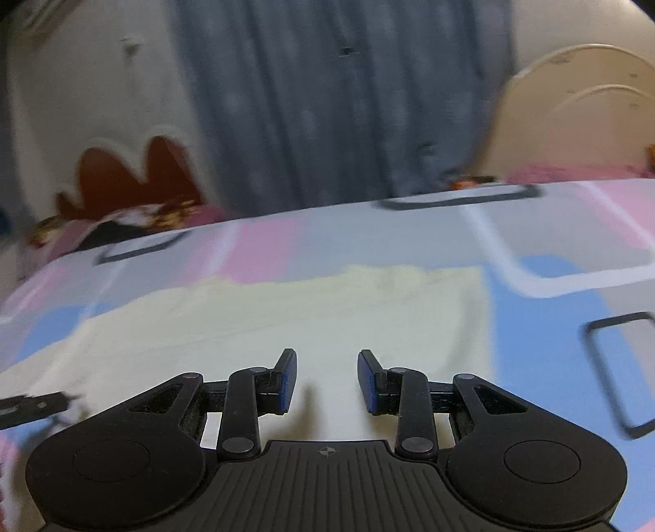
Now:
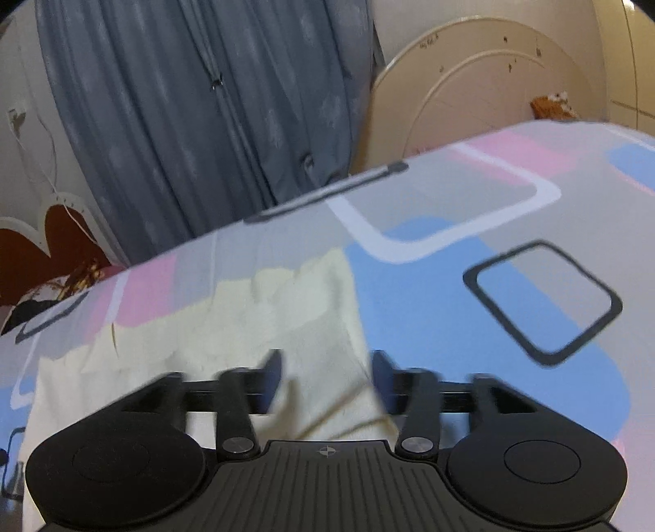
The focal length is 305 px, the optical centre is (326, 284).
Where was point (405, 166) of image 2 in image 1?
[538, 192]
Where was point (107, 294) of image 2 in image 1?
[213, 239]
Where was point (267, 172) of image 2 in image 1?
[385, 152]
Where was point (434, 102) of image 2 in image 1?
[558, 122]
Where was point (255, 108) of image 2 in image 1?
[384, 86]
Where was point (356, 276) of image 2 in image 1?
[488, 297]
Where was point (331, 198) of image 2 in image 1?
[466, 205]
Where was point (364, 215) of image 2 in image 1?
[498, 234]
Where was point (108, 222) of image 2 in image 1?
[212, 164]
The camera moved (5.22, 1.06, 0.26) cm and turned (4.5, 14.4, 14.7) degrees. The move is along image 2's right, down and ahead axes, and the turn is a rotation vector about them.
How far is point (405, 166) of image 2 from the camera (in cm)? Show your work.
Match in image 1: (538, 192)
Lens distortion: too large to triangulate
Depth ≈ 41.7 cm
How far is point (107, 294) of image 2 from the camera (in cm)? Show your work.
Match in image 1: (213, 239)
Lens distortion: too large to triangulate
Depth ≈ 38.1 cm
